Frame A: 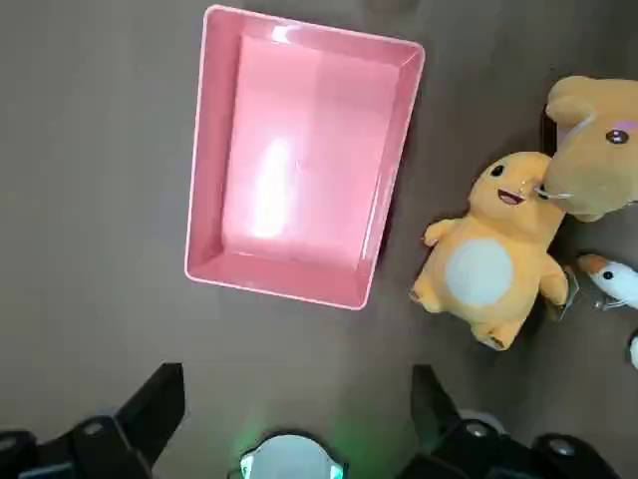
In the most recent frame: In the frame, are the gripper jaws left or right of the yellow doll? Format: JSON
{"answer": "left"}
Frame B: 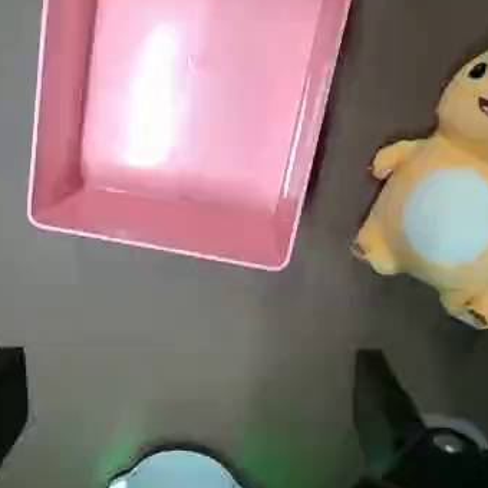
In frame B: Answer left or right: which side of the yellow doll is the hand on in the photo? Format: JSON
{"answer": "left"}
